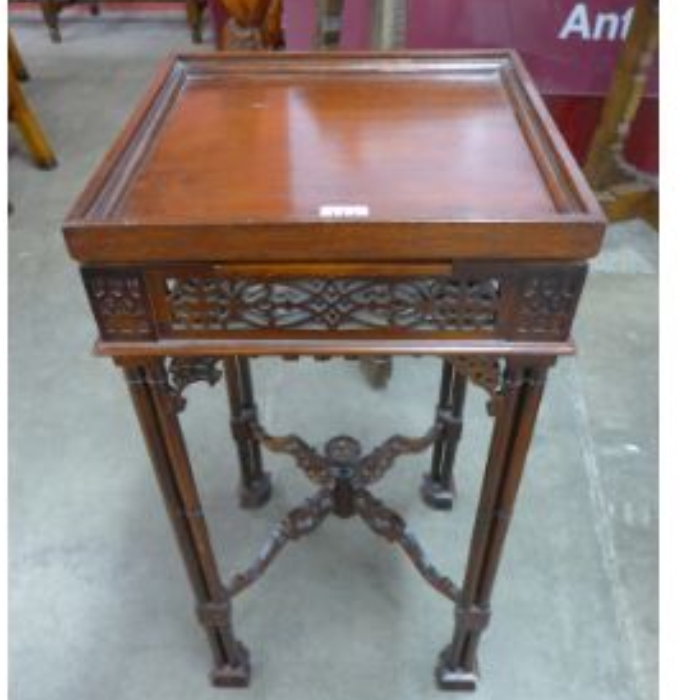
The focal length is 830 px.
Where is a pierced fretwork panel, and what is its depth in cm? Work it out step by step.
Pixel: (333, 305)
Edges: (167, 302), (499, 305)
Size in pixels = √((499 - 167)² + (305 - 302)²) = 332 px
True size ≈ 23.2 cm
Distance = focal length · true size / size in pixels = 830 · 23.2 / 332 = 58.0 cm
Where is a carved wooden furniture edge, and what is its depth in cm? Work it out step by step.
Pixel: (330, 348)
Edges: (95, 348), (570, 348)
Size in pixels = 570 - 95 = 475 px
True size ≈ 33.9 cm
Distance = focal length · true size / size in pixels = 830 · 33.9 / 475 = 59.2 cm
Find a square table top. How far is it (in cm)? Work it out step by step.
Pixel: (335, 164)
Edges: (90, 180), (570, 159)
Size in pixels = √((570 - 90)² + (180 - 159)²) = 480 px
True size ≈ 35.7 cm
Distance = focal length · true size / size in pixels = 830 · 35.7 / 480 = 61.7 cm
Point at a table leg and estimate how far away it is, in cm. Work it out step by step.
Pixel: (491, 519)
Edges: (453, 691), (530, 361)
Size in pixels = √((530 - 453)² + (691 - 361)²) = 339 px
True size ≈ 28.6 cm
Distance = focal length · true size / size in pixels = 830 · 28.6 / 339 = 70.0 cm
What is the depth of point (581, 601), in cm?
98.9
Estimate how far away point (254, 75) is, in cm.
73.6
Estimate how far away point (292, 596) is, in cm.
100.4
